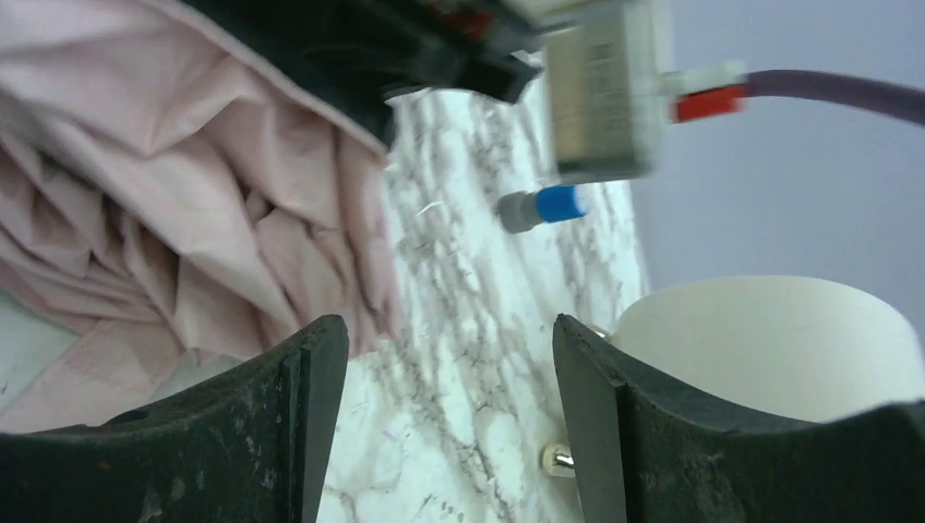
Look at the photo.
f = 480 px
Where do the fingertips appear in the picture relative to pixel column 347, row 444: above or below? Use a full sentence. In the picture, the fingertips are above pixel column 347, row 444.
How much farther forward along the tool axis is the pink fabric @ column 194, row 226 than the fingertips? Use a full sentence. The gripper's remaining advance to be level with the pink fabric is 1.2 centimetres.
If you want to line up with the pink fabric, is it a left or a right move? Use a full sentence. To bring the tool in line with the pink fabric, nudge it left.
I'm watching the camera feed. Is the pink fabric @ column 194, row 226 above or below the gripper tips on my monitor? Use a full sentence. In the picture, the pink fabric @ column 194, row 226 is above the gripper tips.
